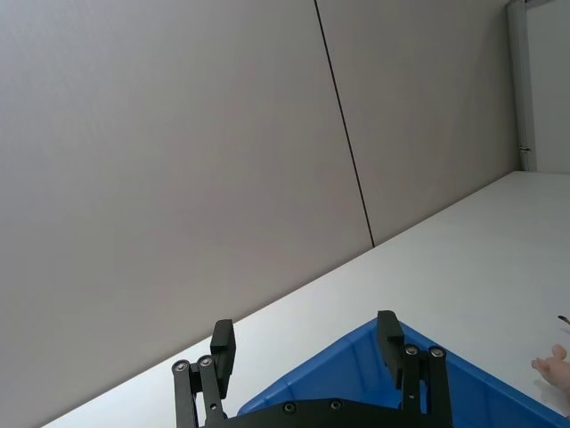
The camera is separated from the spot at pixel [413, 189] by 687 millimetres.
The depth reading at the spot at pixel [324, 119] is 578 millimetres.
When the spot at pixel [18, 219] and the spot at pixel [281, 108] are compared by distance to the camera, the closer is the spot at pixel [18, 219].
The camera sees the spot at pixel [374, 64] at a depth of 602 millimetres.
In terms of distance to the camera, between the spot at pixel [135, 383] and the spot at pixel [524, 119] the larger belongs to the spot at pixel [524, 119].
